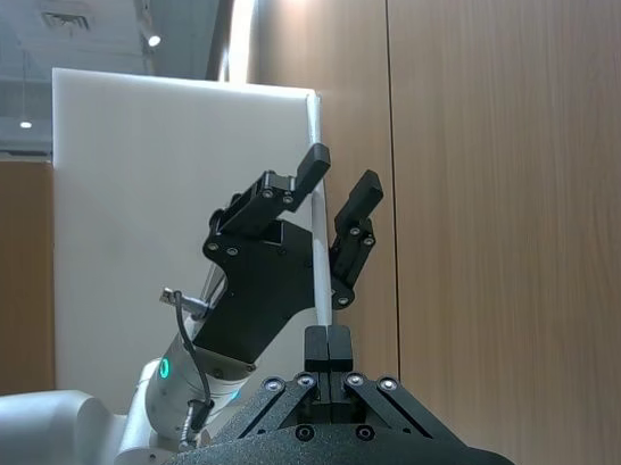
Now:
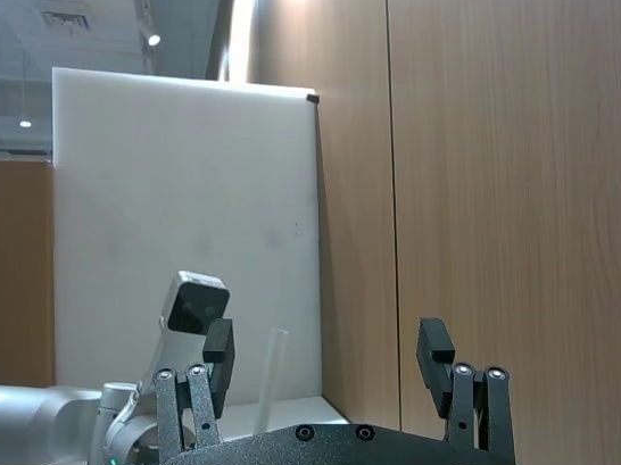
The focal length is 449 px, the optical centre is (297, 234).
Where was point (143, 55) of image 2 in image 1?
[144, 55]
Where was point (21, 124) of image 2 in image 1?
[21, 125]
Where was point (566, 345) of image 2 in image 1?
[566, 344]
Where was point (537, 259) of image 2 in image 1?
[537, 259]
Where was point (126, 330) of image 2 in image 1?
[127, 330]
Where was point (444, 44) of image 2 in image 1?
[443, 44]
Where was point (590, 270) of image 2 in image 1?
[590, 269]
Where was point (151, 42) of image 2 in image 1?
[151, 43]
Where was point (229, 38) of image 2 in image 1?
[229, 38]
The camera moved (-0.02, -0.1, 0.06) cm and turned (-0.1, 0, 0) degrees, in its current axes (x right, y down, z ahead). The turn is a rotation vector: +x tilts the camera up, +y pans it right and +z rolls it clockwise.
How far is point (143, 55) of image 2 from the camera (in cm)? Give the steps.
In image 1: (144, 55)
Lens distortion: small
Without the rotation = (144, 55) rotated by (0.1, 0, 0) degrees = (144, 54)
Parallax in x = 144 - 143 = 1 px, too small to triangulate
Depth by eye ≈ 321.4 cm
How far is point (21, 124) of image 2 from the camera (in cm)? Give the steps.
In image 1: (21, 125)
Lens distortion: small
Without the rotation = (21, 125) rotated by (0.1, 0, 0) degrees = (21, 124)
Parallax in x = 21 - 21 = 0 px, too small to triangulate
Depth by eye ≈ 417.3 cm
